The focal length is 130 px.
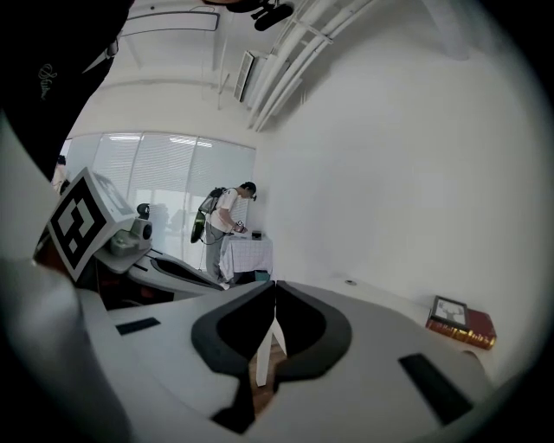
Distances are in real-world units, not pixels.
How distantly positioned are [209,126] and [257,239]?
2160 millimetres

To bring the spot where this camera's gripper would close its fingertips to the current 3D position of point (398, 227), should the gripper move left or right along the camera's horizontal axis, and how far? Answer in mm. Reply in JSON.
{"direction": "right", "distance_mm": 610}

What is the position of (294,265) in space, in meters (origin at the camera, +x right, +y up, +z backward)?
(0.187, -0.496, -1.334)

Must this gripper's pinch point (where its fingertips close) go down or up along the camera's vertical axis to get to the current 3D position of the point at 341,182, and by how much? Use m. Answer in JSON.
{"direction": "up", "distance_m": 0.311}

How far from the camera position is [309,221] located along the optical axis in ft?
3.886

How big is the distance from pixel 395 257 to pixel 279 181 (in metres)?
1.686

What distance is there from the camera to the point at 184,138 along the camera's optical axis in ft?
5.821

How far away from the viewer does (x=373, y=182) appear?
650 millimetres

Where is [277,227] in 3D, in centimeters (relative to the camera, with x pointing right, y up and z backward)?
(0.4, -13.2, -180.7)

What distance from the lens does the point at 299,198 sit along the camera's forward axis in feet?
4.480

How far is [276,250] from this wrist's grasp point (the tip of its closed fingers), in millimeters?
1709

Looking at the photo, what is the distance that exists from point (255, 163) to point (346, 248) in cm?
215.1

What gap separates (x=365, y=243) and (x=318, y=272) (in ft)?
1.596

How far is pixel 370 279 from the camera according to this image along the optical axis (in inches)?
23.81

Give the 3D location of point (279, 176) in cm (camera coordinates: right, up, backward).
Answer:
(3.1, 64.6, -192.7)

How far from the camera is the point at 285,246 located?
5.122 feet

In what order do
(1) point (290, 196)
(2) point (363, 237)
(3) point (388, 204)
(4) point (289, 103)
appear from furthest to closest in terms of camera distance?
(4) point (289, 103)
(1) point (290, 196)
(2) point (363, 237)
(3) point (388, 204)

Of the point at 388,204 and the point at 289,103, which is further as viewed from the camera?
the point at 289,103

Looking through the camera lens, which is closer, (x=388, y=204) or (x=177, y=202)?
(x=388, y=204)

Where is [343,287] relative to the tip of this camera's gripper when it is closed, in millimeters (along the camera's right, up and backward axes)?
(342, -298, -469)

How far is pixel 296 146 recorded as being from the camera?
151.3cm

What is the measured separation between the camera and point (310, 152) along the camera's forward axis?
1.246m

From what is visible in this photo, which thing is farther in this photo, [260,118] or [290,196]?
[260,118]

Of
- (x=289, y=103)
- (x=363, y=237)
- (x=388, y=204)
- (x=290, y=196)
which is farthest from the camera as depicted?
(x=289, y=103)

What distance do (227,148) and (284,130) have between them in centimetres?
105.2

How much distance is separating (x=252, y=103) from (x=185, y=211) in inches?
81.68

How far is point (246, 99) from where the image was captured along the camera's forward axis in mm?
1647
